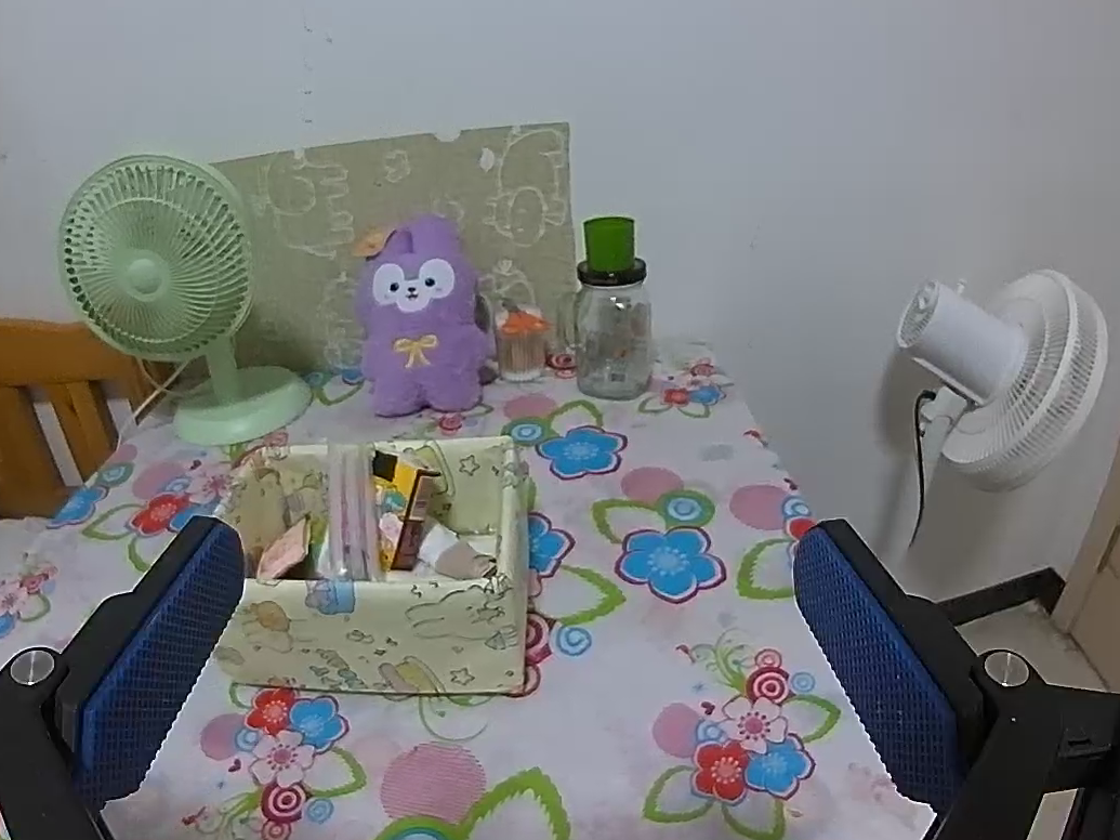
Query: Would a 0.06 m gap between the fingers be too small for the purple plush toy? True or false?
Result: true
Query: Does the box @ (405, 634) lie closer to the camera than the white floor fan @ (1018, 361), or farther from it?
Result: closer
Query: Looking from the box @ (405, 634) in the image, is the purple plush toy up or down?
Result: up
